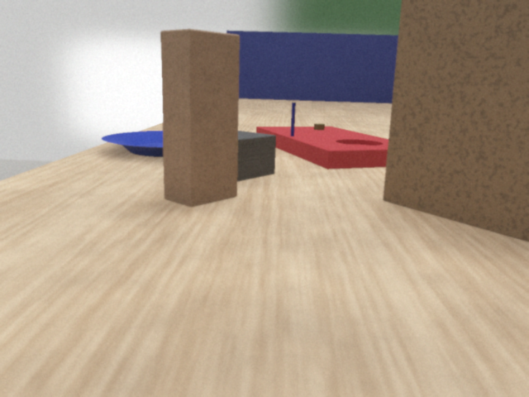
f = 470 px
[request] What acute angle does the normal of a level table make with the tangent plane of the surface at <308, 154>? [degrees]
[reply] 0°
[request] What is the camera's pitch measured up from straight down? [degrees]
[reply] 76°
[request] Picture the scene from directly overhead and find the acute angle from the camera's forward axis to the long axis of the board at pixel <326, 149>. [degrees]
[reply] 19°
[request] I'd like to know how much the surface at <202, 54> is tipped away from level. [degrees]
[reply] 90°
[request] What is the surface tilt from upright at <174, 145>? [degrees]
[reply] 0°
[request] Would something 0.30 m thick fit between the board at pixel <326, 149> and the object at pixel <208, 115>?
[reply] Nope
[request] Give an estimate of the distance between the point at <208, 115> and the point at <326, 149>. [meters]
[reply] 0.18 m
